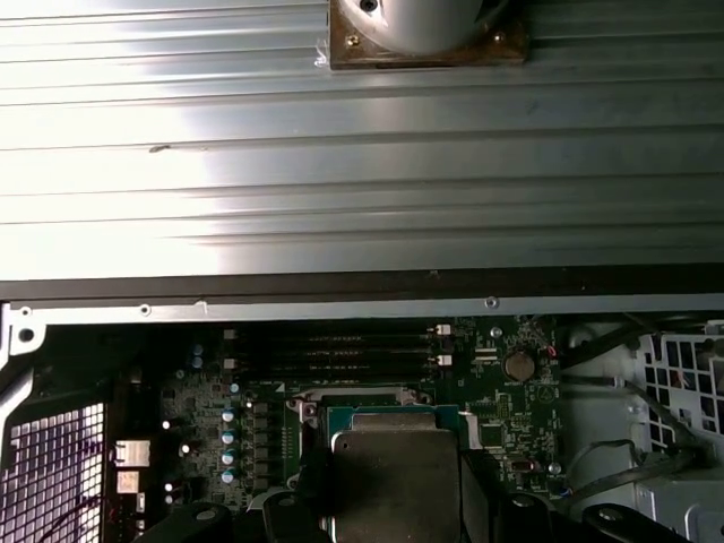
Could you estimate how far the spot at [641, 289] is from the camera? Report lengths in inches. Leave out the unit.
6.7

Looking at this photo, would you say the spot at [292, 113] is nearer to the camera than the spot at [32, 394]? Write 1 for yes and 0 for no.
0

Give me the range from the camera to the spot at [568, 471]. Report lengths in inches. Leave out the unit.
11.2

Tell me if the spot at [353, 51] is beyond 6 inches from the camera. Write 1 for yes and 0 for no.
1

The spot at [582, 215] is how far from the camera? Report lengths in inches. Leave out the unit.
13.7

